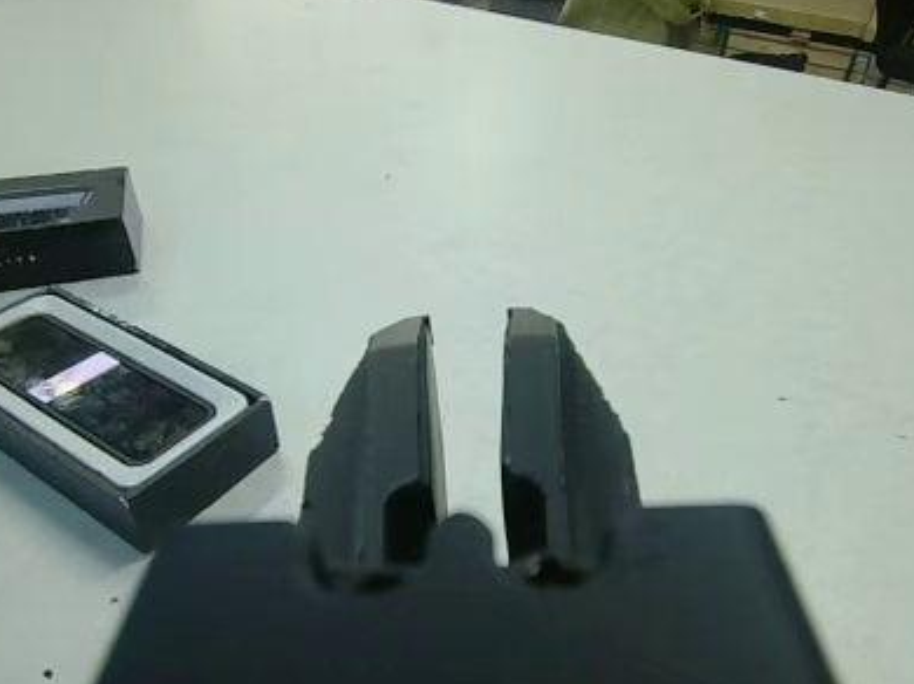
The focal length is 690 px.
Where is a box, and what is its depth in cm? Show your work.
Location: (83, 425)
Edges: (41, 476), (144, 334)
Apparent size = √((144 − 41)² + (476 − 334)²) = 175 px
Real size ≈ 5.2 cm
Depth = focal length × real size / apparent size = 690 × 5.2 / 175 = 20.5 cm
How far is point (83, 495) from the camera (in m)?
0.188
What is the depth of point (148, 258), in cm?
30.4
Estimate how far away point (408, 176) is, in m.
0.385
